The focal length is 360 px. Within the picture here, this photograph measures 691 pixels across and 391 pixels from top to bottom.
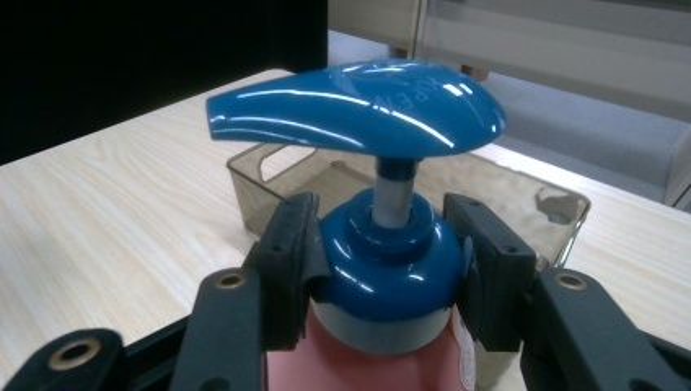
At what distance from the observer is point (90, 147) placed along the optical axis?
46.1 cm

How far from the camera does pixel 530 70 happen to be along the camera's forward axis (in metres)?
1.423

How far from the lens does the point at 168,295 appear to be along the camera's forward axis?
29.3 centimetres

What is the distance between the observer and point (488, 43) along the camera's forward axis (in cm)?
145.8

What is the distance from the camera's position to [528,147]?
5.483ft

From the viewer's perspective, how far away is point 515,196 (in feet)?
1.038

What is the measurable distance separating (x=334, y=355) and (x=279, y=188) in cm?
30.4

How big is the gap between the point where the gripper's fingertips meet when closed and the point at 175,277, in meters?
0.258

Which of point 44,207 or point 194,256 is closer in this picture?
point 194,256

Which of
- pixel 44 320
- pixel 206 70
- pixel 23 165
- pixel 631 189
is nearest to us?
pixel 44 320

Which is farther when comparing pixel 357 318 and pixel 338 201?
pixel 338 201

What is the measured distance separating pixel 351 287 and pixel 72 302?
319 millimetres

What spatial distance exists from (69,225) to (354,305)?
0.397m

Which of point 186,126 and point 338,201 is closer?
point 338,201

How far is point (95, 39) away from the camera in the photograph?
87.1 centimetres

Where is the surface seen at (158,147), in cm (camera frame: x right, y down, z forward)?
(-24.3, -6.3, 46.1)

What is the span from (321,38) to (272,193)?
1207mm

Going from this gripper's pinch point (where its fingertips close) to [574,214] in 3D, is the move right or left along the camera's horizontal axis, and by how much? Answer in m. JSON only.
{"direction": "right", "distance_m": 0.177}

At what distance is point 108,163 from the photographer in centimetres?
43.2

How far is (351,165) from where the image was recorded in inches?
16.84

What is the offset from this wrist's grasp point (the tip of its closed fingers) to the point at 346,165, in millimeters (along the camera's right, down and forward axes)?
(-7, -43, 319)

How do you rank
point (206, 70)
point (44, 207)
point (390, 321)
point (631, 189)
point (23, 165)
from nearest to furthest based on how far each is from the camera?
point (390, 321) → point (44, 207) → point (23, 165) → point (206, 70) → point (631, 189)

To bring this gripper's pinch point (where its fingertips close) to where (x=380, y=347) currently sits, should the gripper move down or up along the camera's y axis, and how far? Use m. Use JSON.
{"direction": "down", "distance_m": 0.025}

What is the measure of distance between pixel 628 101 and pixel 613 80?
0.317 feet

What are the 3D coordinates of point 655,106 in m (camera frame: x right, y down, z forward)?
(1.113, -0.318, 1.259)

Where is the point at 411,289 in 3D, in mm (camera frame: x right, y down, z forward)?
(13, 18, 69)

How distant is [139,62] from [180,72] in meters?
0.149
